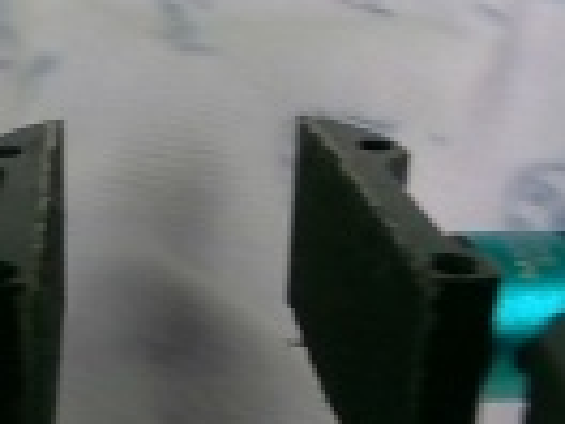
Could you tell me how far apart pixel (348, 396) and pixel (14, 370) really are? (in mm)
37 millimetres or so.
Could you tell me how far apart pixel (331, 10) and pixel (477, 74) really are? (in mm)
29 millimetres or so.
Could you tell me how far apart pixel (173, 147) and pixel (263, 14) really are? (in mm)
32 millimetres or so.
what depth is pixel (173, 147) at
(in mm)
Around 174 millimetres.
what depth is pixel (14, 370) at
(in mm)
I'd estimate 75 millimetres.
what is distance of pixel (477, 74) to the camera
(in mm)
Estimated at 179 millimetres.
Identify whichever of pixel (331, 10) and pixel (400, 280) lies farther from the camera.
That would be pixel (331, 10).
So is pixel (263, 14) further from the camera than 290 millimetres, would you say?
No.
